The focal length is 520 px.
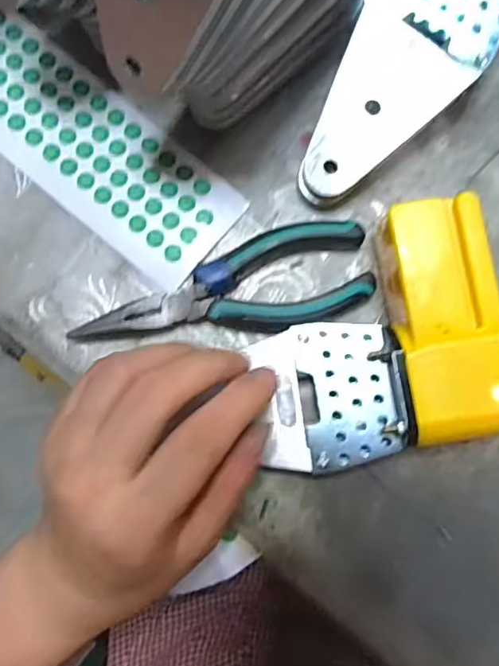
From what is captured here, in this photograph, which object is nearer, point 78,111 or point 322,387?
point 322,387

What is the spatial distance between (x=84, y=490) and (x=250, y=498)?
113 millimetres

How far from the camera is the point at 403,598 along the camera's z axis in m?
0.278

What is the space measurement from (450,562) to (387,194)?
19.9 cm

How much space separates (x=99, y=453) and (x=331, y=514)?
0.141 m

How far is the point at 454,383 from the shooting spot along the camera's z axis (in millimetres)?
236

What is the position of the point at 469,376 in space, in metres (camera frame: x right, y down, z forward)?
(0.098, 0.019, 0.236)

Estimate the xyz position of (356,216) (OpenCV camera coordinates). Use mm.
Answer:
(61, -66, 293)

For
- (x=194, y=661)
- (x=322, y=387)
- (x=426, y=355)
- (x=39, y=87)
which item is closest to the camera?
(x=426, y=355)

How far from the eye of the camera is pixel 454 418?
23.7 cm

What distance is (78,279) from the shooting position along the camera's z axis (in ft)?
0.935

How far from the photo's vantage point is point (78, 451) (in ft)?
0.633

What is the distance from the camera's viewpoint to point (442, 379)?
0.776 ft

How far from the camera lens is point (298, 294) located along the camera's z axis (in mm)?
288

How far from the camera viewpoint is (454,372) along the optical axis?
9.30 inches

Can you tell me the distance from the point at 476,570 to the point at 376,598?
0.176ft

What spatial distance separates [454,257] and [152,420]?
154 millimetres

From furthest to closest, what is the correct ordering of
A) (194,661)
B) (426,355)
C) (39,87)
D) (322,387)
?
(194,661), (39,87), (322,387), (426,355)

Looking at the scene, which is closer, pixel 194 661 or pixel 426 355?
pixel 426 355

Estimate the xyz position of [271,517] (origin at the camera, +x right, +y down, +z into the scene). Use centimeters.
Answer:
(1.1, 9.5, 28.1)

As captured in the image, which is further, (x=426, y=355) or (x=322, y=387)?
(x=322, y=387)

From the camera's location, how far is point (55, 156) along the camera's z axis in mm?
287

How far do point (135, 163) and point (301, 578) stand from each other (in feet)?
0.786
